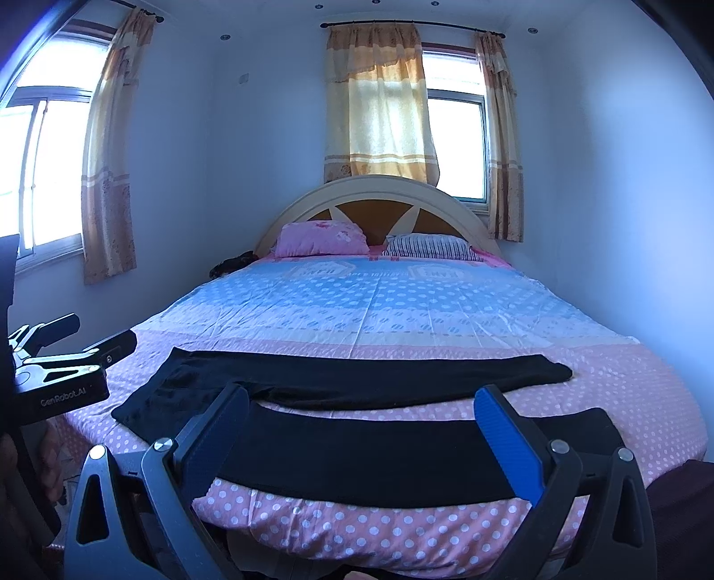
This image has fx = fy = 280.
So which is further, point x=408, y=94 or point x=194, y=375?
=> point x=408, y=94
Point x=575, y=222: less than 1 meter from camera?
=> No
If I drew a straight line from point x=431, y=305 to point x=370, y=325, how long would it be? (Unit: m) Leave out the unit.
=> 0.24
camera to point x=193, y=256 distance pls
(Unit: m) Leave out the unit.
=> 1.91
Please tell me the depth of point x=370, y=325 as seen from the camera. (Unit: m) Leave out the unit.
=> 0.71
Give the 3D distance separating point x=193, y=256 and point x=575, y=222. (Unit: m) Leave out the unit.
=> 3.00
